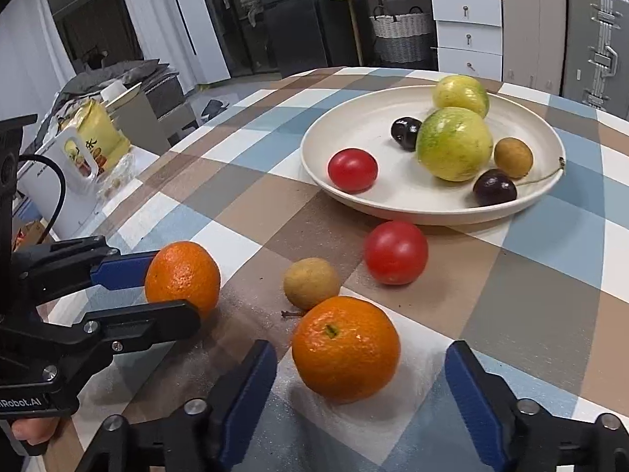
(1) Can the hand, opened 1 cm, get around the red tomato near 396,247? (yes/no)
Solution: No.
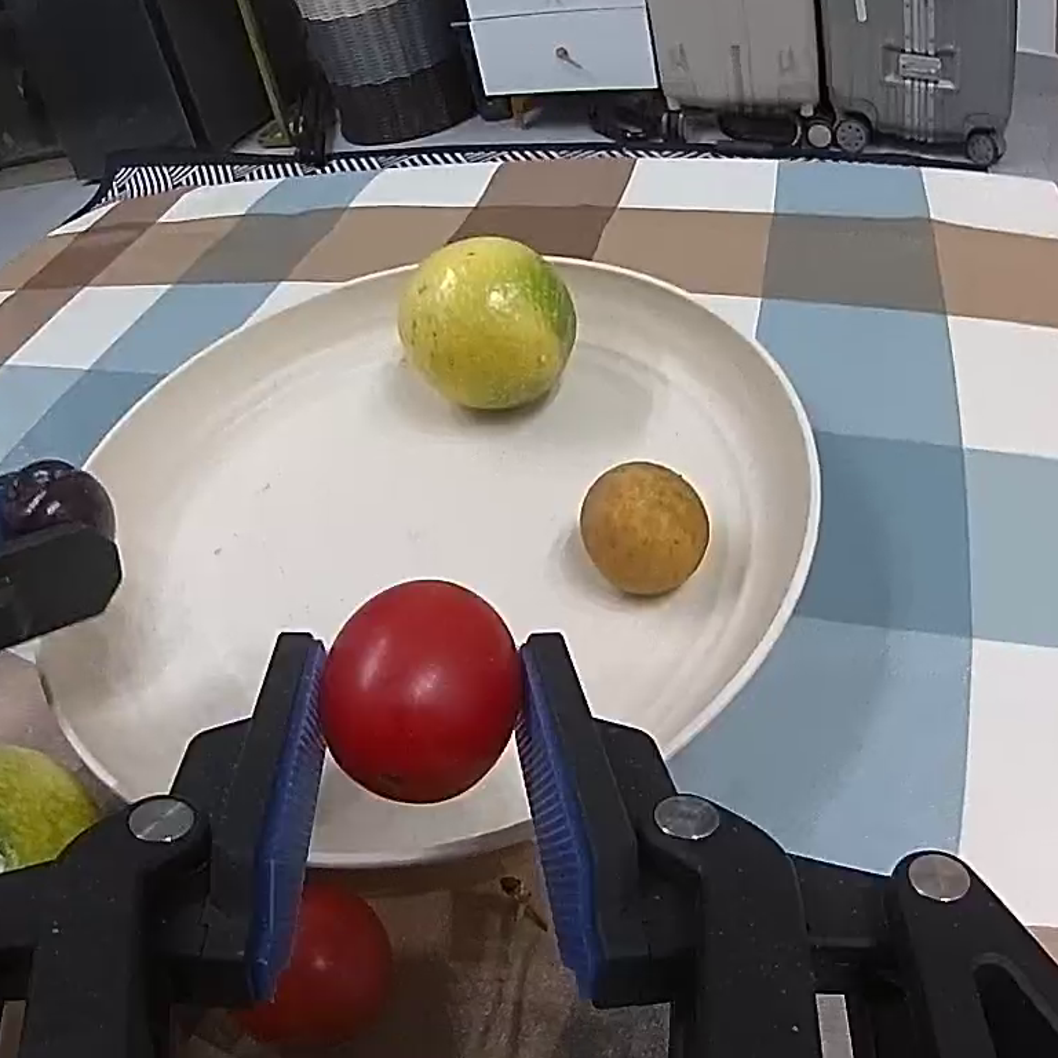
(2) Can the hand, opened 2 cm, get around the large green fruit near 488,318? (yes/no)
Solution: No.
